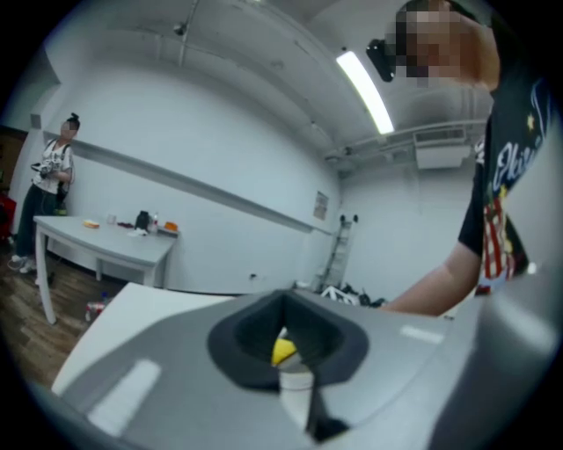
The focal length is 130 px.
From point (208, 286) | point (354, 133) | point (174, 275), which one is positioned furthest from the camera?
point (354, 133)

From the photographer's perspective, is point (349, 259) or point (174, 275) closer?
point (174, 275)

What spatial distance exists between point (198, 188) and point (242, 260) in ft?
3.951

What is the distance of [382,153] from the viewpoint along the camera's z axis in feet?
7.124

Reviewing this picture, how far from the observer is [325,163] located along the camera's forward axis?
296.6cm

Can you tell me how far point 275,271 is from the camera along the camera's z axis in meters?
2.373

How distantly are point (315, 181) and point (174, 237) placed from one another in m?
2.663

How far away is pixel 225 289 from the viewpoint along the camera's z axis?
71.00 inches

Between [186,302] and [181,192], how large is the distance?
1.548 m

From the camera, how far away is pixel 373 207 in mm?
2687

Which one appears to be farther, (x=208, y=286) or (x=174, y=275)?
(x=208, y=286)

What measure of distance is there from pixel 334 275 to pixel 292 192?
2194 millimetres

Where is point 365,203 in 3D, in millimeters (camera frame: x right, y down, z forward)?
(1971, -494, 2861)

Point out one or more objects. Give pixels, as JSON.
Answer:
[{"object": "corn cob", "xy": [283, 352]}]

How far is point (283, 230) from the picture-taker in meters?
2.419

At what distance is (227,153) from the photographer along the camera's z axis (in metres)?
1.600

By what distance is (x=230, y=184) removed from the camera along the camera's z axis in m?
1.671

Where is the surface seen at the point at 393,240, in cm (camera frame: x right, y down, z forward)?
(221.8, 32.7, 220.7)
